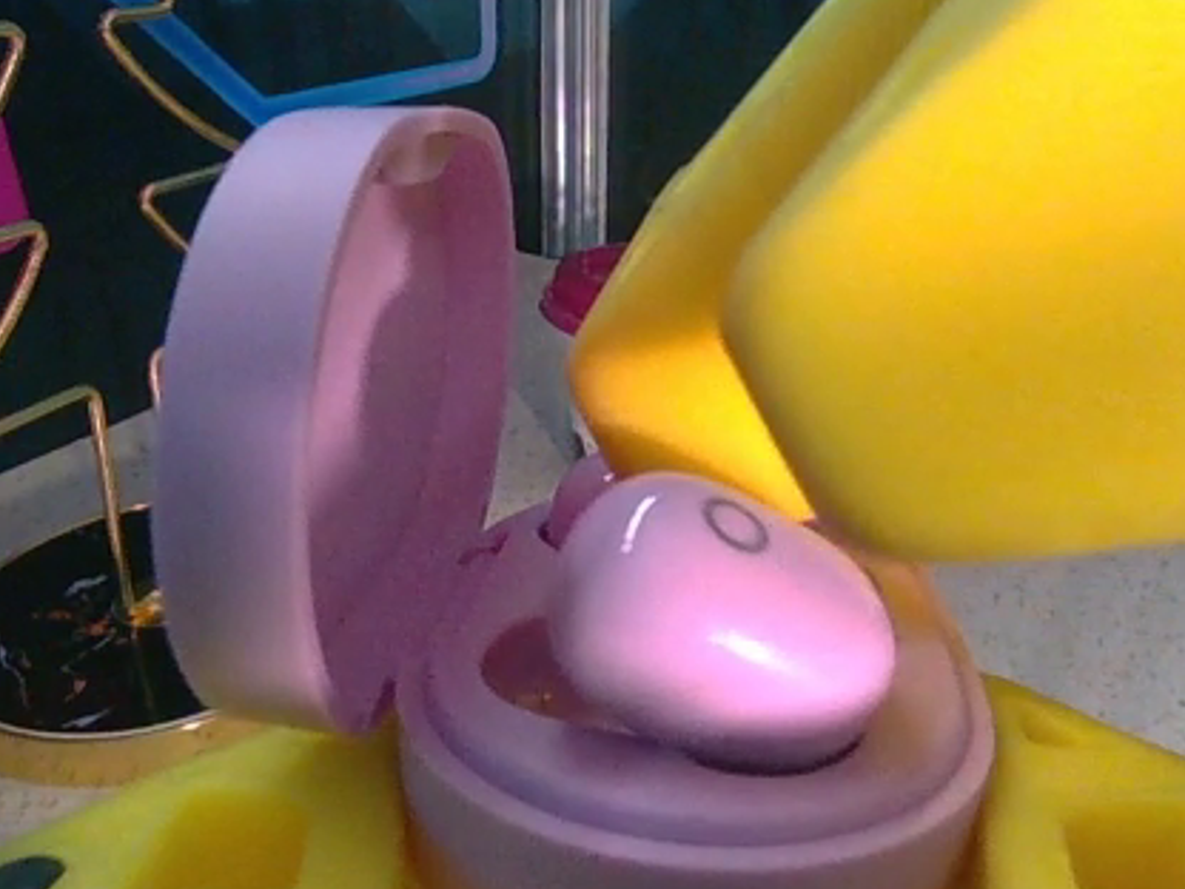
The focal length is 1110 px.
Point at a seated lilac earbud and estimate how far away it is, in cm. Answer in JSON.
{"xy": [713, 622], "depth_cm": 6.1}
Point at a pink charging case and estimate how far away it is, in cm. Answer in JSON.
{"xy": [625, 884], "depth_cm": 5.7}
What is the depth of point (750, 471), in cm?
7.8
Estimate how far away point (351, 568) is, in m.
0.080
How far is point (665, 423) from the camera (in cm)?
7.7
